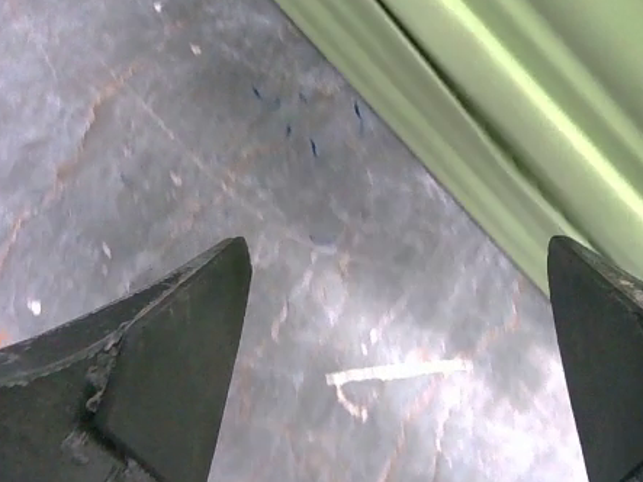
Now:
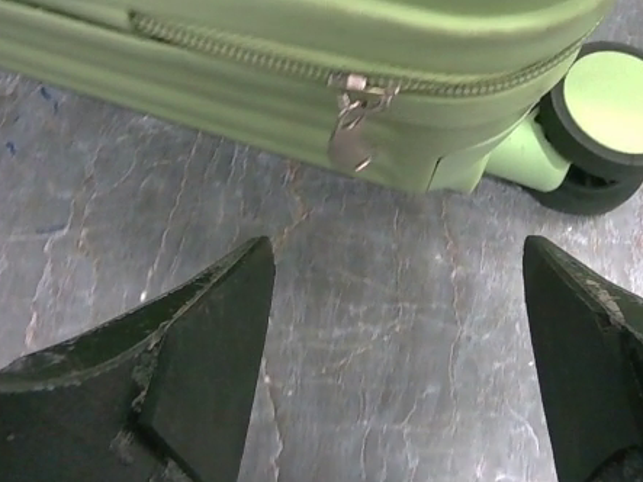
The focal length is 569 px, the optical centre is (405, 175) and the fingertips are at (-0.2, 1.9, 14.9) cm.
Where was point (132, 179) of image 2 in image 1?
[400, 229]
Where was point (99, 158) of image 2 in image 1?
[380, 197]
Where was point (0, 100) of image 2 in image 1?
[318, 97]
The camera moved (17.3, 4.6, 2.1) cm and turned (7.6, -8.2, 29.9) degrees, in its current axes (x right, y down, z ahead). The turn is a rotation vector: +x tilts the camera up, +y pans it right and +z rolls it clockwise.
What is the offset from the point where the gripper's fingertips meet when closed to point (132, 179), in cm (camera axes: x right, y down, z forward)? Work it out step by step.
Same point in image 1: (400, 229)
Lens distortion: small
Without the rotation = (400, 229) rotated by (-7.6, 8.2, -29.9) degrees = (527, 278)
Disparity in x = 527 - 132 = 395 px
Pixels from centre = 527 - 405 = 122 px
Depth = (focal length · move right - pixels from centre · move ahead) / disparity = (569 · 17.3 - 122 · 2.1) / 395 = (9843.7 - 256.2) / 395 = 9587.5 / 395 = 24.3 cm
Right of the camera ≈ -11.8 cm
Down from the camera ≈ 0.1 cm
Offset = (right, down, depth) - fingertips = (-11.8, 0.1, 24.3) - (-0.2, 1.9, 14.9) = (-11.6, -1.8, 9.4) cm
Between the fingers? no
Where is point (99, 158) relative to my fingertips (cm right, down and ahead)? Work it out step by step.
Same point in image 1: (380, 197)
Lens distortion: small
Without the rotation = (380, 197) rotated by (-7.6, 8.2, -29.9) degrees = (493, 259)
Disparity in x = 493 - 99 = 394 px
Pixels from centre = 493 - 405 = 88 px
Depth = (focal length · move right - pixels from centre · move ahead) / disparity = (569 · 17.3 - 88 · 2.1) / 394 = (9843.7 - 184.8) / 394 = 9658.9 / 394 = 24.5 cm
Right of the camera = (x - centre x) · depth / focal length = (99 - 405) · 24.5 / 569 = -13.2 cm
Down from the camera = (y - centre y) · depth / focal length = (158 - 175) · 24.5 / 569 = -0.7 cm
Offset = (right, down, depth) - fingertips = (-13.2, -0.7, 24.5) - (-0.2, 1.9, 14.9) = (-13.0, -2.6, 9.6) cm
Between the fingers? no
